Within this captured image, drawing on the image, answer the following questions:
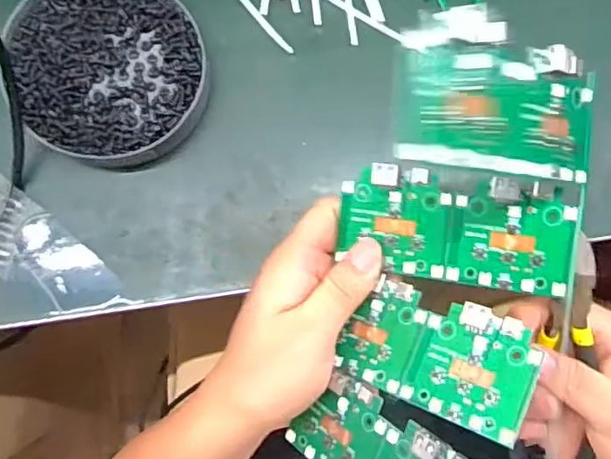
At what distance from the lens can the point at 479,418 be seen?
0.252 meters

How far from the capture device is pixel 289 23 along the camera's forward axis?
0.382m

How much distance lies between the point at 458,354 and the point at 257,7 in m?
0.252

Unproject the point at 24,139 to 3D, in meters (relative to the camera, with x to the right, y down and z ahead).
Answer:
(-0.157, -0.050, 0.358)

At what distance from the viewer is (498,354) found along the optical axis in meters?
0.258

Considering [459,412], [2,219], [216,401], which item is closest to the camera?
[459,412]

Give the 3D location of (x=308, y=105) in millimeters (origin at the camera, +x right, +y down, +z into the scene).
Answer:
(3, -78, 378)

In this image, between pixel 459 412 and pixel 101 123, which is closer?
pixel 459 412

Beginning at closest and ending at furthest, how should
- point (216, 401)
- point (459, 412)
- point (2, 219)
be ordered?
point (459, 412), point (216, 401), point (2, 219)

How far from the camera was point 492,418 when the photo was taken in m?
0.250

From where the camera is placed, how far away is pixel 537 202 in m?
0.270

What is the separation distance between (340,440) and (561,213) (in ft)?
0.512

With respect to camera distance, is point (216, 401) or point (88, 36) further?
point (88, 36)

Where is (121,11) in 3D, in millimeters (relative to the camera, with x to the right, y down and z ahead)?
(-108, -129, 373)

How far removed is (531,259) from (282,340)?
0.414ft

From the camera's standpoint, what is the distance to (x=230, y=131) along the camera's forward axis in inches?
14.73

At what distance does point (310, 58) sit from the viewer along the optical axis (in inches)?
14.97

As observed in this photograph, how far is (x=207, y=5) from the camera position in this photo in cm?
38.6

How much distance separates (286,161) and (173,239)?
8.3cm

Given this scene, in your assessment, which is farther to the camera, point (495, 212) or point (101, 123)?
point (101, 123)

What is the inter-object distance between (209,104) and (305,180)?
0.245 ft

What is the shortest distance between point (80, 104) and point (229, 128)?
0.084 meters

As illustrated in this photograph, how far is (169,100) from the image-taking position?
1.207 feet
